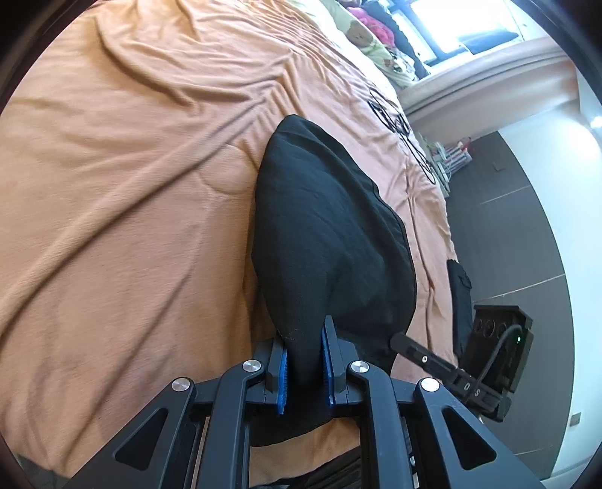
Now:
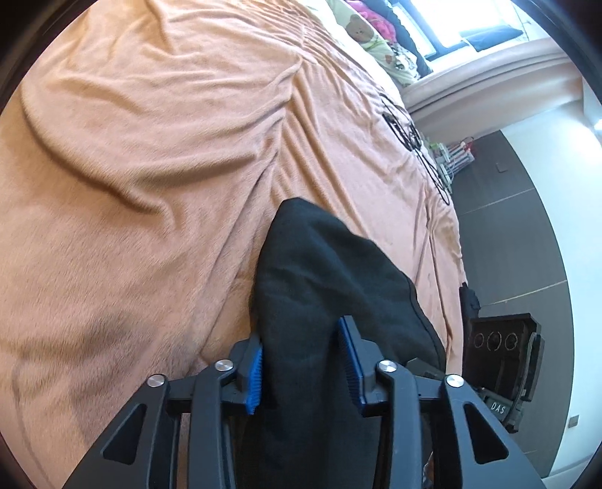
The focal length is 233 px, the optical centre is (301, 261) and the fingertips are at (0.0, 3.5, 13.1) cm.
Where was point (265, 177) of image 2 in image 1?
[254, 108]
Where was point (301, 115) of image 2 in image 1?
[287, 86]
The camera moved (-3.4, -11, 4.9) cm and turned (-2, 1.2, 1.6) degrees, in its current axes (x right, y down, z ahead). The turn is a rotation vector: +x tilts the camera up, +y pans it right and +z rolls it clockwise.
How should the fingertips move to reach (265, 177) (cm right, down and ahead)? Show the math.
Same point in image 1: (254, 108)
Lens distortion: too large to triangulate
Estimated depth ≈ 14.9 cm
Right of the camera ≈ -2.4 cm
Down from the camera ≈ -5.7 cm
Offset = (right, down, depth) - fingertips = (-2.4, -5.7, 14.9) - (0.0, 3.5, 13.1) = (-2.4, -9.2, 1.8) cm
Is that point where the fingertips would close? no
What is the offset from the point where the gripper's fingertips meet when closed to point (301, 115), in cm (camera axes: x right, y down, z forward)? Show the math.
Same point in image 1: (287, 86)
Lens distortion: too large to triangulate
Estimated depth ≈ 20.5 cm
Right of the camera ≈ 0.0 cm
Down from the camera ≈ -14.9 cm
Offset = (right, down, depth) - fingertips = (0.0, -14.9, 20.5) - (0.0, 3.5, 13.1) = (0.0, -18.4, 7.4) cm
Is that point where the fingertips would close? no
